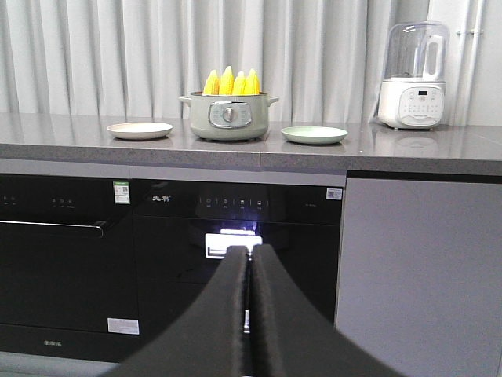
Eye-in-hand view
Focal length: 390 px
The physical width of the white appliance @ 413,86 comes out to 21 centimetres.
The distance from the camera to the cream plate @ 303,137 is 109 centimetres.
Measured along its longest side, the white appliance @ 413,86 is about 36 centimetres.
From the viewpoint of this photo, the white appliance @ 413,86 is 133 centimetres away.
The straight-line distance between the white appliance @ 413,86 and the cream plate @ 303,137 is 51 centimetres.
